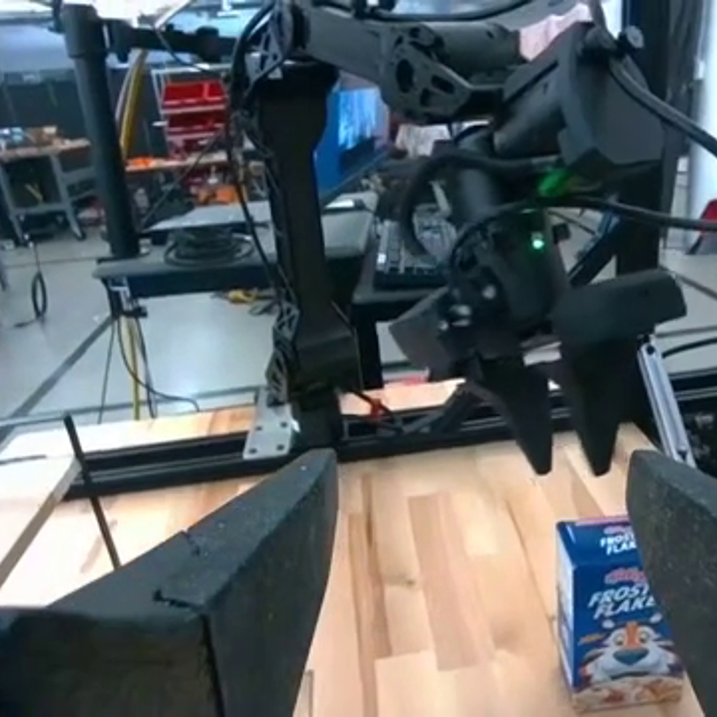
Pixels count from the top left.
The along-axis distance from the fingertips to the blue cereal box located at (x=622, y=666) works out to 8.4in.
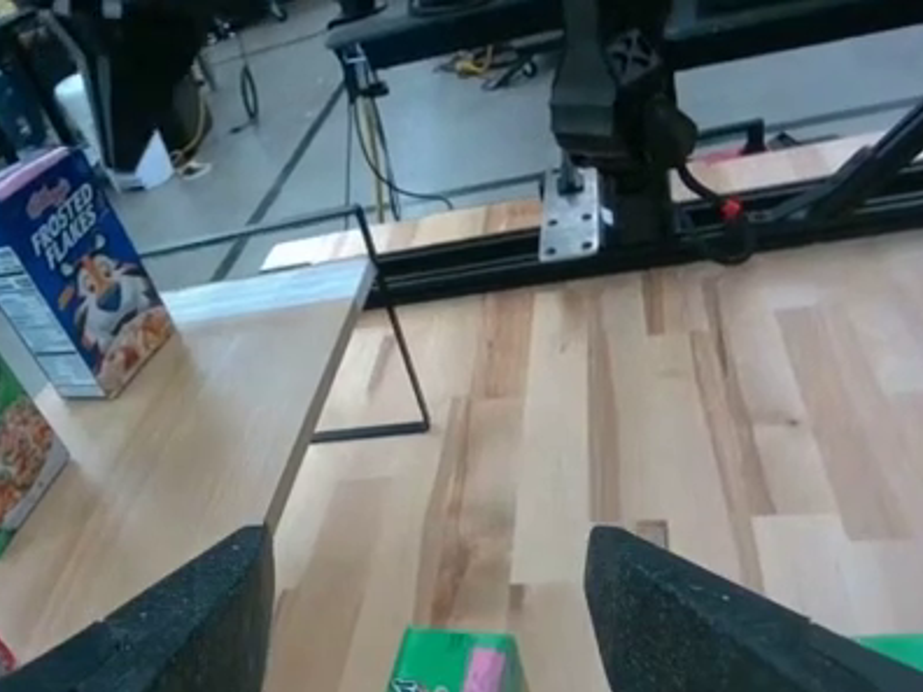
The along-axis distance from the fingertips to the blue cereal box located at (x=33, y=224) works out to 11.9in.
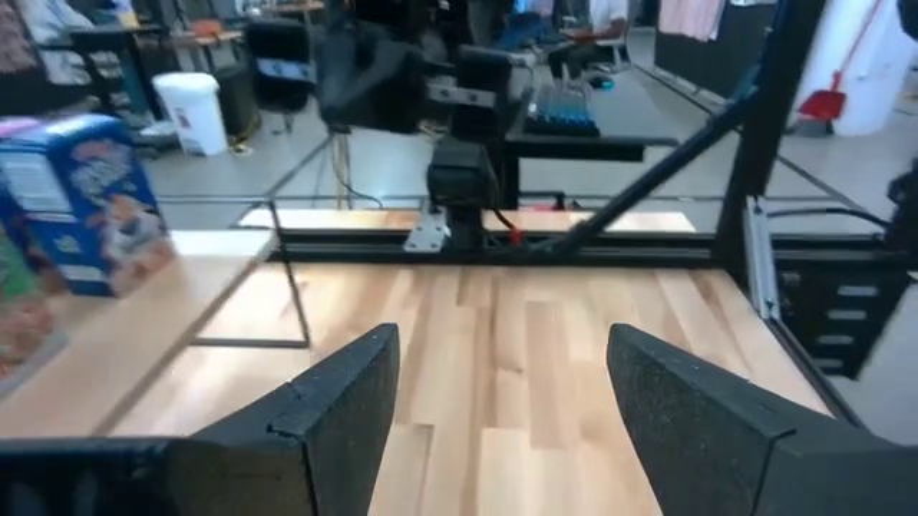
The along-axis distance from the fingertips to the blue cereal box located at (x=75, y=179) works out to 8.6in.
